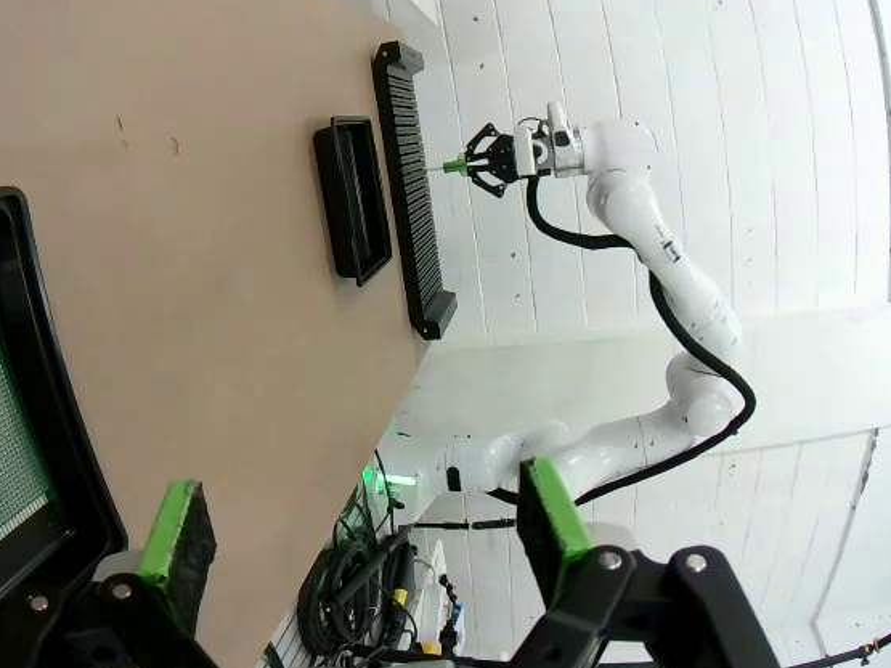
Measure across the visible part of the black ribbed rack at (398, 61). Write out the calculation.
Physical span ≈ 47.7 cm
Edge pixels: (394, 41), (435, 337)
Span in the image = √((435 - 394)² + (337 - 41)²) = 299 px
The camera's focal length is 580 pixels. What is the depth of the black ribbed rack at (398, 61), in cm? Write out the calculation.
Distance from the camera = focal length × physical span / span in the image = 580 × 47.7 / 299 = 92.5 cm
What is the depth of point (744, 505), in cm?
205.8
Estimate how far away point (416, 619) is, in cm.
117.5
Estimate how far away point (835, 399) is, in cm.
176.4
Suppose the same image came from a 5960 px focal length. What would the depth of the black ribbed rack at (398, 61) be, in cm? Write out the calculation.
Distance from the camera = focal length × physical span / span in the image = 5960 × 47.7 / 299 = 950.8 cm
